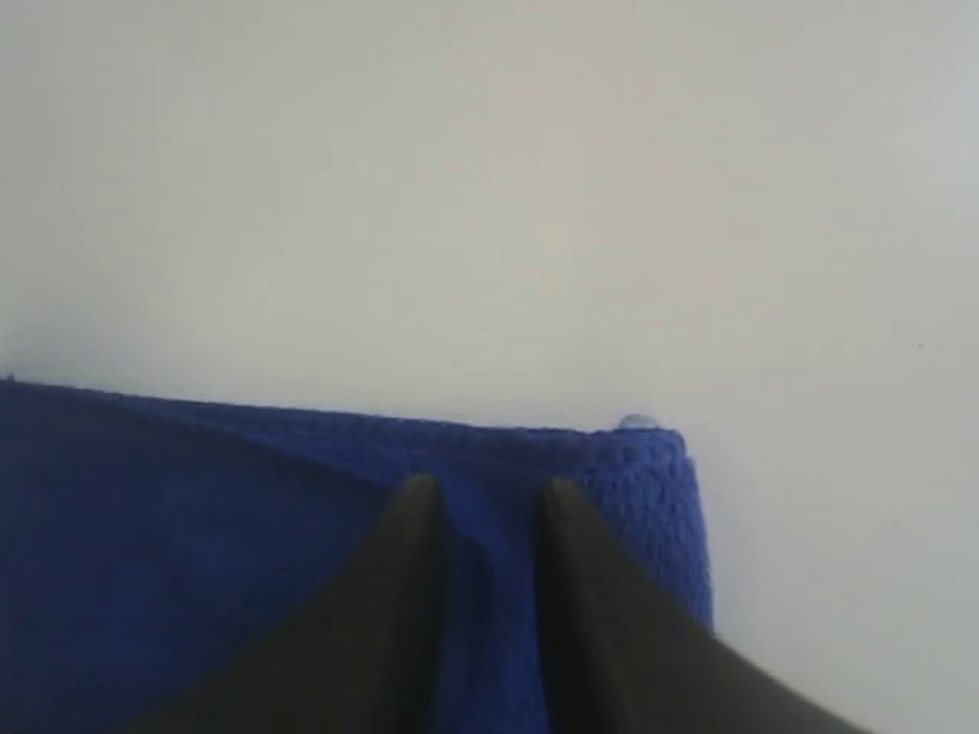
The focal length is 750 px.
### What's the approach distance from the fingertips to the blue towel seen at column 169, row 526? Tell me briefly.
Around 2.8 cm to go.

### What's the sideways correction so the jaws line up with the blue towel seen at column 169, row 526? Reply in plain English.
For the blue towel seen at column 169, row 526: 6.3 cm to the left.

